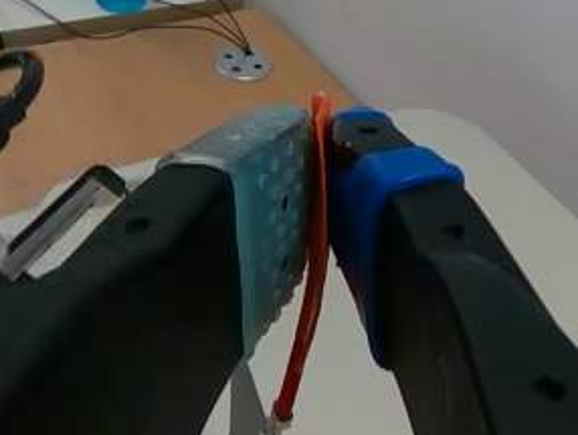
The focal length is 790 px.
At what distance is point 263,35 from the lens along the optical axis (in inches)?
42.89

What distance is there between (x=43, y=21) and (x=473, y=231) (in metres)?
1.015

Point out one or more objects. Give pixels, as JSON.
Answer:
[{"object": "thin orange handle", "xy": [320, 247]}]

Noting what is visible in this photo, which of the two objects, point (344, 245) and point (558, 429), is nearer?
point (558, 429)

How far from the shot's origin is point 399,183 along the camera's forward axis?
100 millimetres

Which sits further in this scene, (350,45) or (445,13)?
(350,45)

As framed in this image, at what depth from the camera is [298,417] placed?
451 millimetres

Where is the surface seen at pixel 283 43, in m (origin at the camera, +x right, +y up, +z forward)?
(-0.007, 0.240, 1.085)

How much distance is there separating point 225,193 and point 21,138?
840 mm

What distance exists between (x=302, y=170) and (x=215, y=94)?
2.892 feet

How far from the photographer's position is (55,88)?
37.53 inches

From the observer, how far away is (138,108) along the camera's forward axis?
3.118 feet

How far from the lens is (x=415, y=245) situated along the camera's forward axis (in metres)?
0.088

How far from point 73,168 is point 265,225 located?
2.586ft

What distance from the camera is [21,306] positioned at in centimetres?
7.9

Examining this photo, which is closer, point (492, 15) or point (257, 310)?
point (257, 310)

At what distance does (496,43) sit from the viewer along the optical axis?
0.770 metres

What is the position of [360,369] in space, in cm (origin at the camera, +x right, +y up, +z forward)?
(4.3, -8.8, 47.7)
